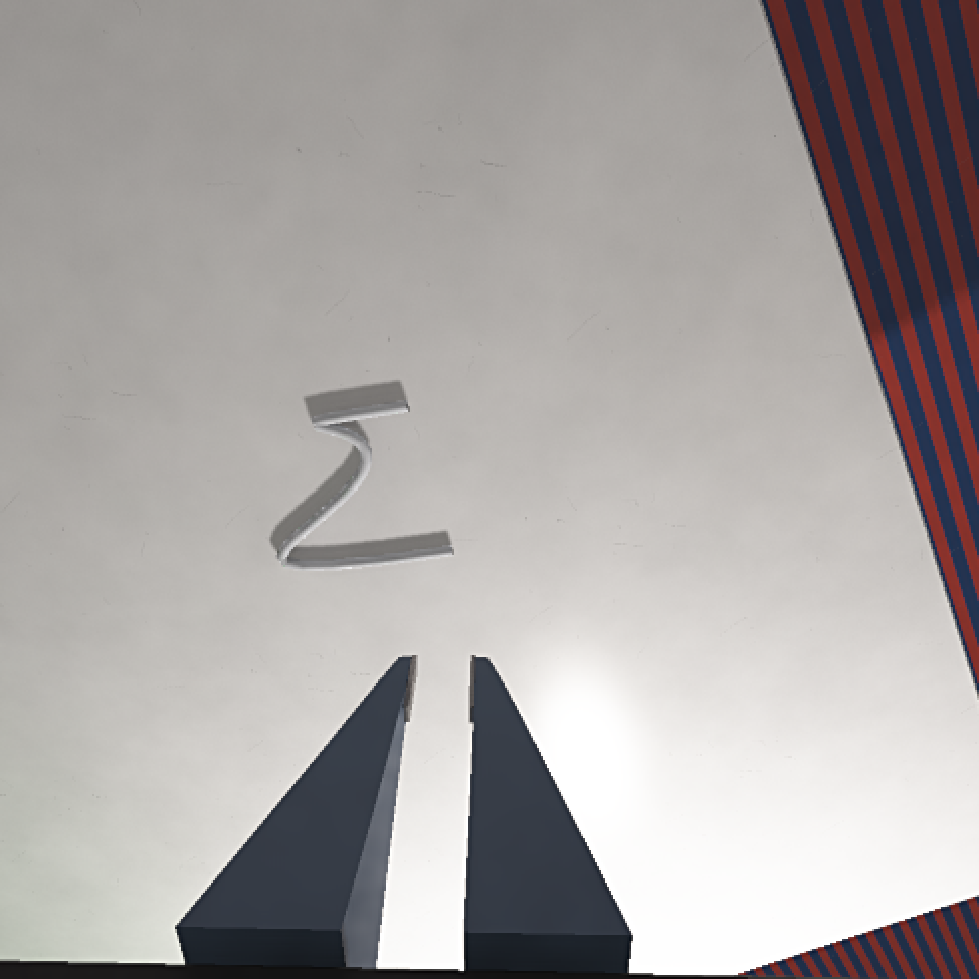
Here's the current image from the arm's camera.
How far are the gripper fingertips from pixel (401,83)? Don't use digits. Twenty-five centimetres.
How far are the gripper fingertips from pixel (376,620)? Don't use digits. Twenty-six centimetres.
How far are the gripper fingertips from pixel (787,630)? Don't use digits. Thirty-three centimetres.
